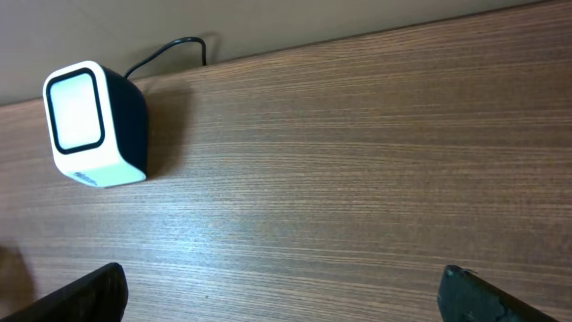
Nearer to camera: the surface at x=96, y=105, or the surface at x=470, y=103? Answer in a sentence. Answer: That would be the surface at x=470, y=103.
Does the surface at x=384, y=288 or the surface at x=178, y=113 sit farther from the camera? Answer in a sentence. Answer: The surface at x=178, y=113 sits farther back.
Estimate how far the surface at x=96, y=105 lies from the surface at x=384, y=288 in the physical scene. Answer in a sentence. Answer: They're about 0.32 m apart.
